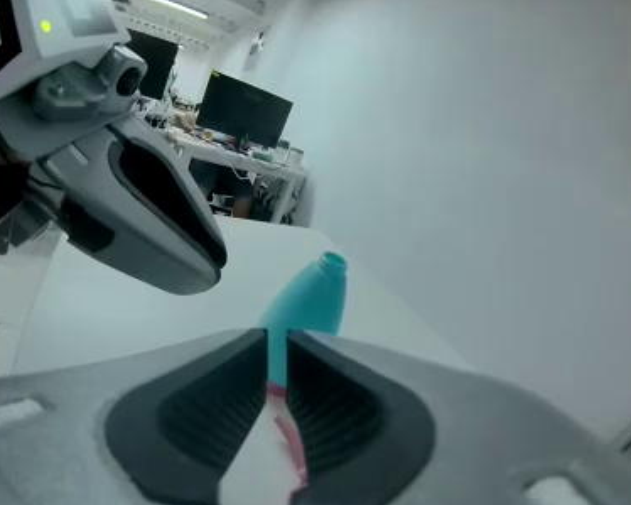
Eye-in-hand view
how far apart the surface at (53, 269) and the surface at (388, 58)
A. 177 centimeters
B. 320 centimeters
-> A
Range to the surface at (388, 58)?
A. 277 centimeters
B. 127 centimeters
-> B
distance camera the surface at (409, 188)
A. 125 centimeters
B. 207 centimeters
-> A
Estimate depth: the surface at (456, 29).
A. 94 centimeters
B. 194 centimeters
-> A
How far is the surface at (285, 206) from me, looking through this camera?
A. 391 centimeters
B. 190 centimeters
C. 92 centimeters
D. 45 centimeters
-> B
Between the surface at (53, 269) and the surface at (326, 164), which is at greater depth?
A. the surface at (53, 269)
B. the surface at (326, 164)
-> B
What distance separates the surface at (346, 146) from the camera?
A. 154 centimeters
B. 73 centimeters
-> A
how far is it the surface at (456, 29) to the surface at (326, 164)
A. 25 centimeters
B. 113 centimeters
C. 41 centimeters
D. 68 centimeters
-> B
